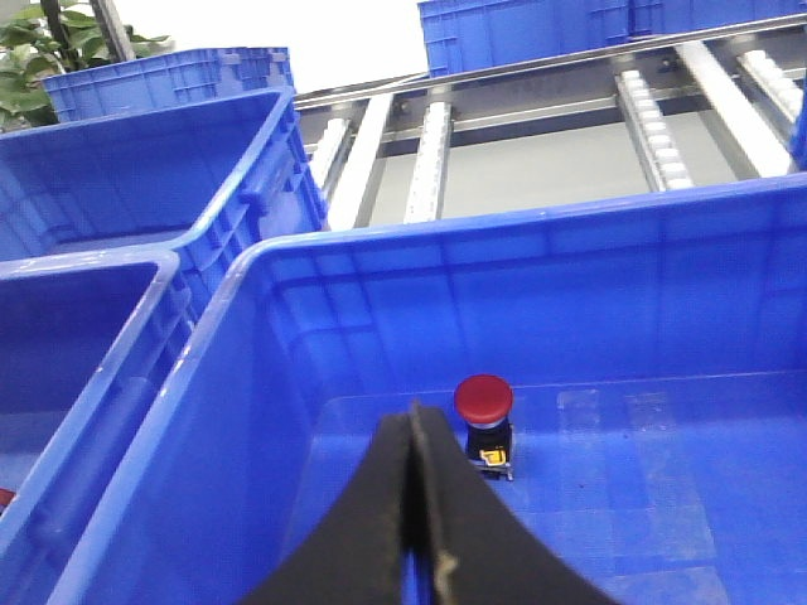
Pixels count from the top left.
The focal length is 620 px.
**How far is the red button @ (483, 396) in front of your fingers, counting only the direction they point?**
10.1 inches.

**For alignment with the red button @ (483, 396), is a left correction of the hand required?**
No.

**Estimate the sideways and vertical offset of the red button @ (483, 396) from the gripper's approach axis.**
Right 2.0 inches, down 5.4 inches.

